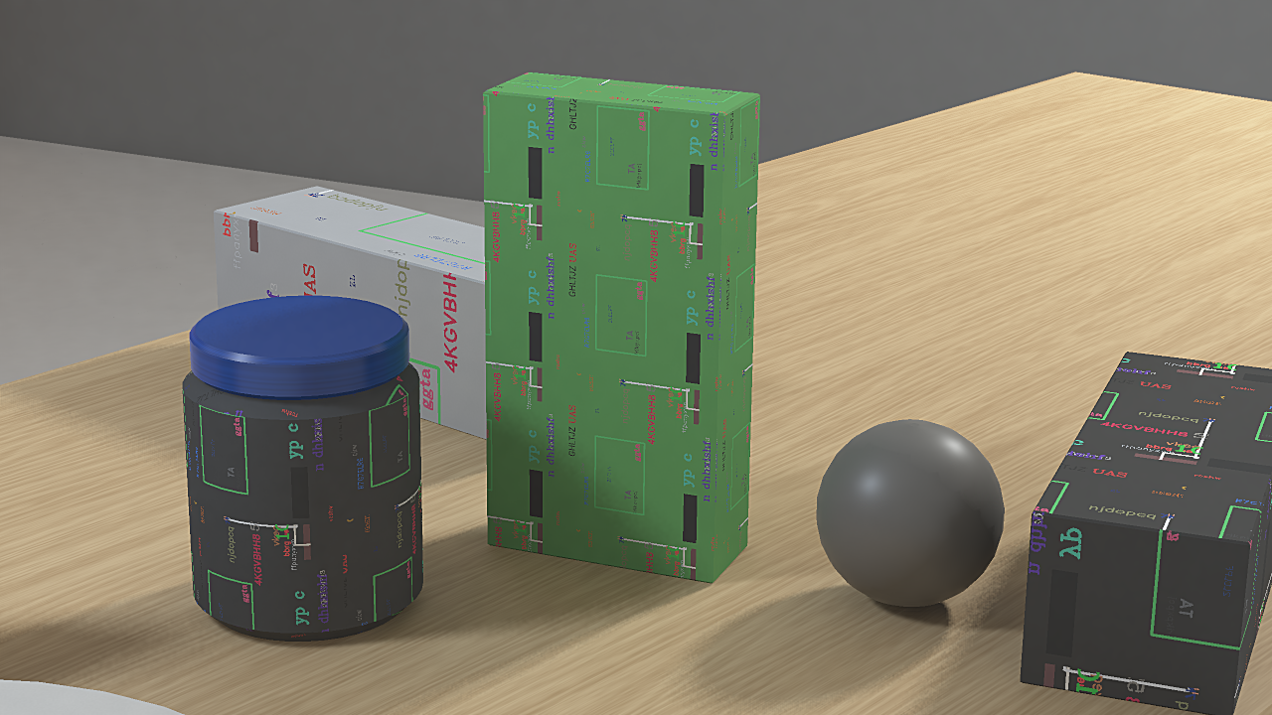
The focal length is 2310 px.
extra camera distance the surface at column 345, row 260 compared to the surface at column 1178, row 448	209 mm
the jar at pixel column 303, row 467 distance from lens	770 mm
estimated depth of the box at pixel column 619, row 321	829 mm
lens-to-surface at column 558, row 239 distance	828 mm
line length the box at pixel column 619, row 321 to the jar at pixel column 303, row 467	130 mm
the ball at pixel column 910, row 512 range from camera	792 mm
closer to camera (the surface at column 1030, row 18 vs the surface at column 358, row 188)	the surface at column 1030, row 18
the surface at column 1202, row 195 minus the surface at column 1103, row 668 depth	648 mm
